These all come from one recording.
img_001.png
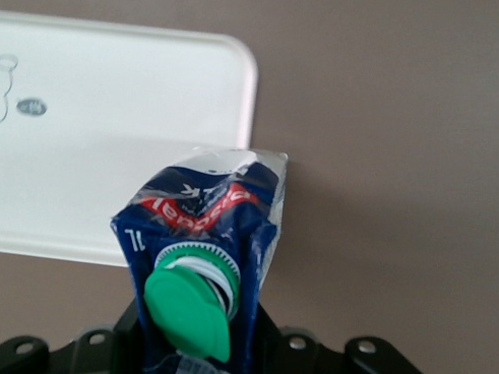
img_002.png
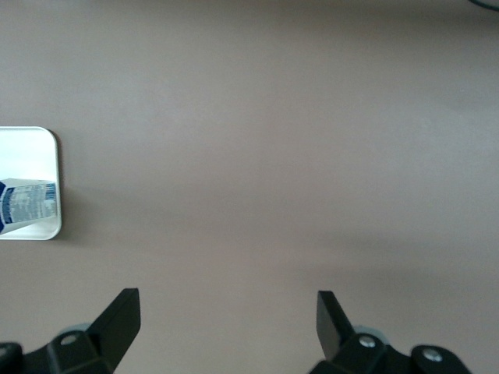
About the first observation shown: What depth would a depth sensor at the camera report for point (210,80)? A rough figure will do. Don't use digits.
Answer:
three hundred thirty-nine millimetres
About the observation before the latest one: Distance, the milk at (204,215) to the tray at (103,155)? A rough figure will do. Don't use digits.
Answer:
two hundred forty-three millimetres
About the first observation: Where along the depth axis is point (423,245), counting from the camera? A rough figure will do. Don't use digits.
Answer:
three hundred eighty-three millimetres
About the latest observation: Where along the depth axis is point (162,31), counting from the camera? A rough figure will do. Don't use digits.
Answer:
five hundred fifty-three millimetres
